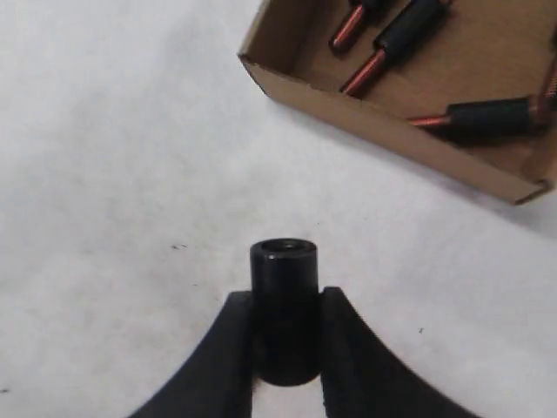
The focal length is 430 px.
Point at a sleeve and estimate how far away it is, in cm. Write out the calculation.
Position in the image: (284, 271)
Opposite edges: (283, 238), (288, 385)
Apparent size = √((288 − 283)² + (385 − 238)²) = 147 px
Actual size ≈ 3.6 cm
Depth = focal length × actual size ÷ apparent size = 430 × 3.6 ÷ 147 = 10.5 cm
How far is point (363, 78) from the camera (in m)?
0.200
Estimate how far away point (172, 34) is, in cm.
21.7
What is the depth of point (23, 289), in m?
0.232
